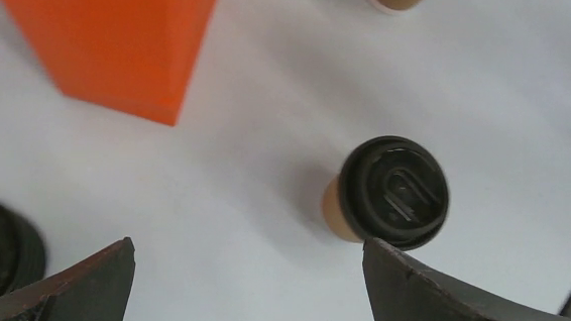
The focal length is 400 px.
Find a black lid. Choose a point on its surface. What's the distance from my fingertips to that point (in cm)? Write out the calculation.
Where the fingertips would meet: pixel (246, 249), depth ~ 14.9 cm
Black lid: pixel (392, 188), depth ~ 28.6 cm
Ahead = object depth - fingertip depth = 28.6 - 14.9 = 13.7 cm
Right of the fingertips ~ 10.4 cm
Down from the fingertips ~ -2.8 cm
Total distance = sqrt(ahead**2 + right**2 + down**2) = sqrt(13.7**2 + 10.4**2 + (-2.8)**2) = 17.4 cm
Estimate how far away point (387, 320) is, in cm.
12.3
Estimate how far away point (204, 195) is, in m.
0.36
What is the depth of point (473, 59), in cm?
44.3
